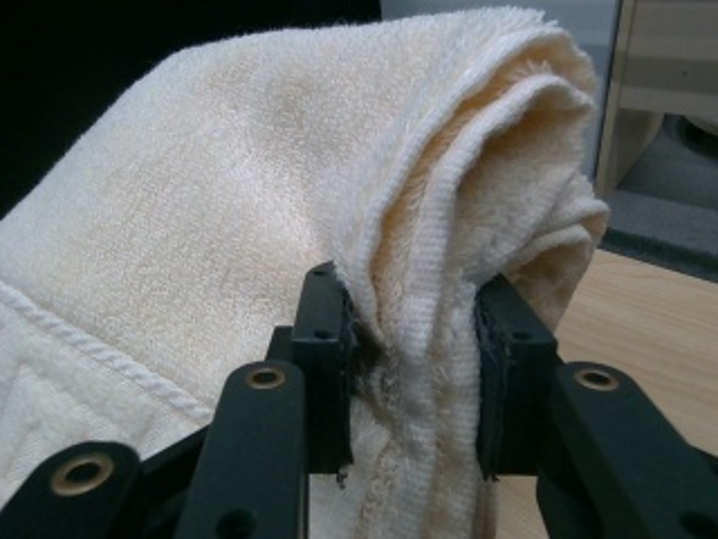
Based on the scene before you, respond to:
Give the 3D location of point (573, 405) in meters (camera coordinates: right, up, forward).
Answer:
(0.028, -0.018, 0.063)

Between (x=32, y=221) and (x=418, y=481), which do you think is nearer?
(x=418, y=481)

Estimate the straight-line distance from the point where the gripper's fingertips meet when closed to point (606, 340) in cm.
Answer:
33.8

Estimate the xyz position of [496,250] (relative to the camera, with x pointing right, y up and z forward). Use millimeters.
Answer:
(24, 3, 84)

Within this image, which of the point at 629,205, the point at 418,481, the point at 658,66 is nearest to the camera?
the point at 418,481

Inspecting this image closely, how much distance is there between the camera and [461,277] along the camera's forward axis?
82 millimetres

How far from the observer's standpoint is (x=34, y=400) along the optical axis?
3.99 inches

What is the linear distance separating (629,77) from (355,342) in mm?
1414

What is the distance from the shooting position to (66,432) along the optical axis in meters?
0.095

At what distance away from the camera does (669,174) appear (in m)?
1.533

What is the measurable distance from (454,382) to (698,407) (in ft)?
1.122

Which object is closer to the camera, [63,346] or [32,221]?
[63,346]

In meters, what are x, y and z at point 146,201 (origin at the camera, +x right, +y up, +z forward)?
(-0.046, 0.015, 0.105)

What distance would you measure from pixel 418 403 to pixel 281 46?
8.3 centimetres

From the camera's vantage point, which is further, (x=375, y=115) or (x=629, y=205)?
(x=629, y=205)

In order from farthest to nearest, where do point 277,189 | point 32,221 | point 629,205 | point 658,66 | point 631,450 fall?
1. point 629,205
2. point 658,66
3. point 32,221
4. point 277,189
5. point 631,450

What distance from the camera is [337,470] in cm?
7.4

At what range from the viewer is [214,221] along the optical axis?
0.097m

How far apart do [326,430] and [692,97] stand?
1.421 meters

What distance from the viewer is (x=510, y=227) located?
8.3cm

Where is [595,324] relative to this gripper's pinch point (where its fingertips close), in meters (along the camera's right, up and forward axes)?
(0.187, -0.039, 0.289)

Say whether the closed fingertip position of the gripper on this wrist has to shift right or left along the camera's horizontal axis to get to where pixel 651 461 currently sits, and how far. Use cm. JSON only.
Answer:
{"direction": "right", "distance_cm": 2.3}

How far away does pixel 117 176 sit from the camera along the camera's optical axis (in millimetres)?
114

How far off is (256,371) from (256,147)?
0.052 metres

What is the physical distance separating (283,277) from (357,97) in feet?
0.120

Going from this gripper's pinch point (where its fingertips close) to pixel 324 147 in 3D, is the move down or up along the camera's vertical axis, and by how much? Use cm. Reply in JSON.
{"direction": "up", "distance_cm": 3.0}

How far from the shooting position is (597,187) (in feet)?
4.683
